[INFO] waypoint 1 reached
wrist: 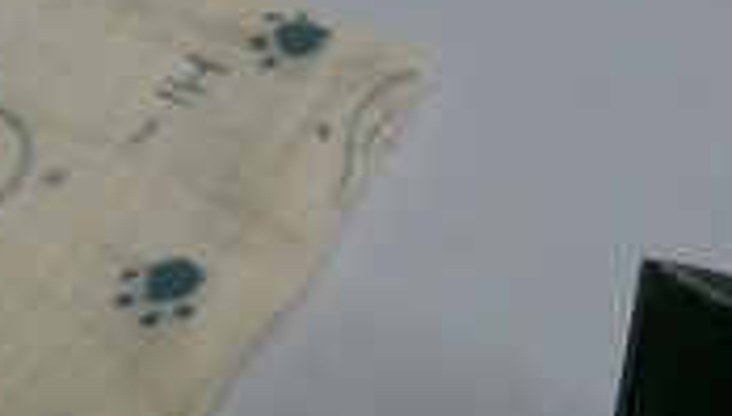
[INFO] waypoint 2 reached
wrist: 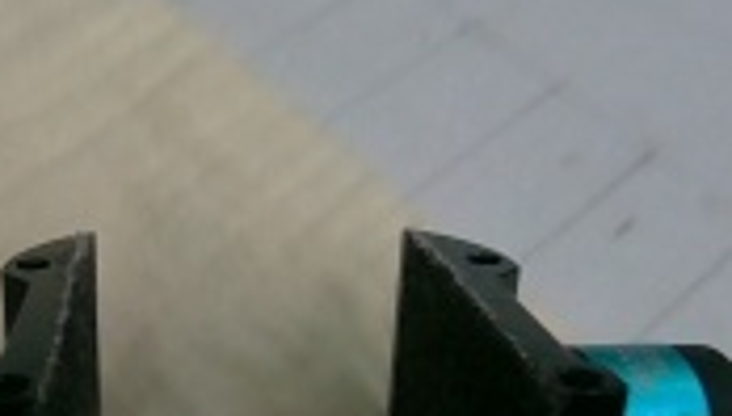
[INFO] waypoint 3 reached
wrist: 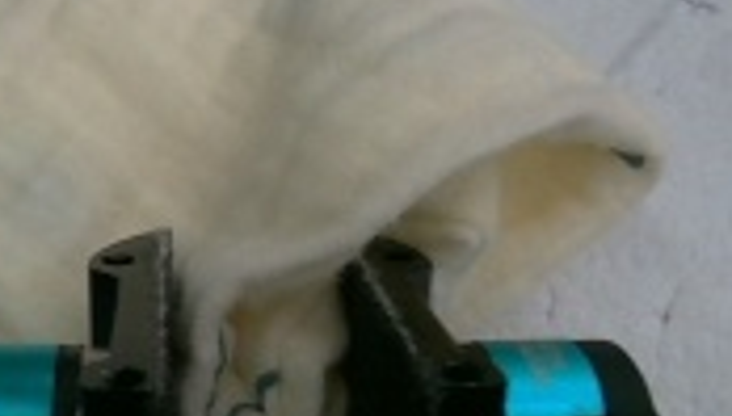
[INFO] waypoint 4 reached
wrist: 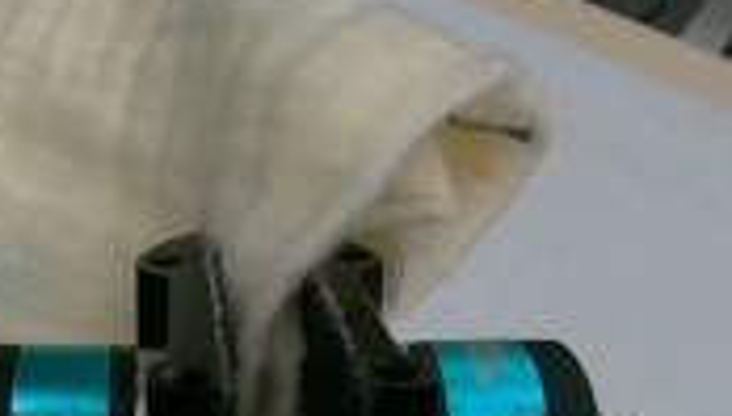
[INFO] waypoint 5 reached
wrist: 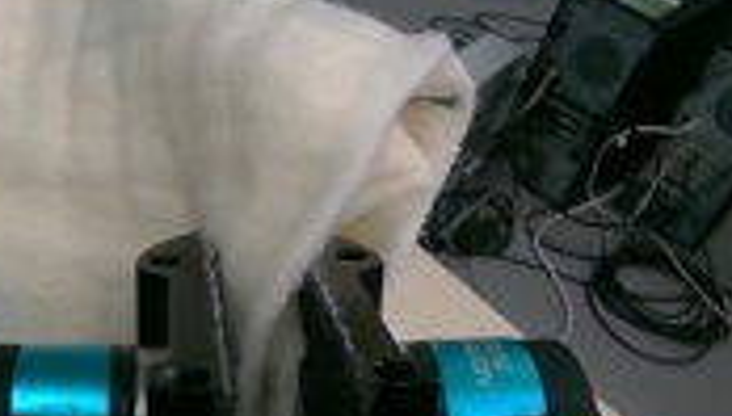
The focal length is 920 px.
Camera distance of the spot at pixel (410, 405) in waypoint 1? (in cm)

15.0

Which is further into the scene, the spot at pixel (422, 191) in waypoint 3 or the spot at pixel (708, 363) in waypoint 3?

spot at pixel (708, 363) in waypoint 3

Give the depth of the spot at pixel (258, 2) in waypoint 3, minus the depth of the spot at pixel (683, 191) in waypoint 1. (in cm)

-5.9

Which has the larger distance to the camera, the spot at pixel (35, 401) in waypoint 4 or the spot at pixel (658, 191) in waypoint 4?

spot at pixel (658, 191) in waypoint 4

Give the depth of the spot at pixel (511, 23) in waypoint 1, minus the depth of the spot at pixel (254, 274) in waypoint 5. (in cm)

11.4

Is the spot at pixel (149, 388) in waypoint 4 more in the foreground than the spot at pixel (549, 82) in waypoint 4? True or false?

True.

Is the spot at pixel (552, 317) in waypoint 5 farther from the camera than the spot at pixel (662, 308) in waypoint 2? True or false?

True.

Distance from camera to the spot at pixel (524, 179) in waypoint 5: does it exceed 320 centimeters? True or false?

False.

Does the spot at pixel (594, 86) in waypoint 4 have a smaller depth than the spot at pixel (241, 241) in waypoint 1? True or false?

False.

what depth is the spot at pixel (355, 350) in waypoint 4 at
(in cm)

8.1

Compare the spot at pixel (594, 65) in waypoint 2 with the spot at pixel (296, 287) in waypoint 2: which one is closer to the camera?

spot at pixel (296, 287) in waypoint 2

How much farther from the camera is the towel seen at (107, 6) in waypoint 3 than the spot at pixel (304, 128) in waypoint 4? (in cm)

2.7

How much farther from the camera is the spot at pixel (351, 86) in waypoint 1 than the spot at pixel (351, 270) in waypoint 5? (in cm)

9.8

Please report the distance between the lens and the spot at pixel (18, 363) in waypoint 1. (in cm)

14.3

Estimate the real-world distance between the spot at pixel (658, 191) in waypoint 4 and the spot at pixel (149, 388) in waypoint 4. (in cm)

30.9

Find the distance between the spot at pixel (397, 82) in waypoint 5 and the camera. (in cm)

10.2

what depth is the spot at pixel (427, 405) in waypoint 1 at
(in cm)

15.0

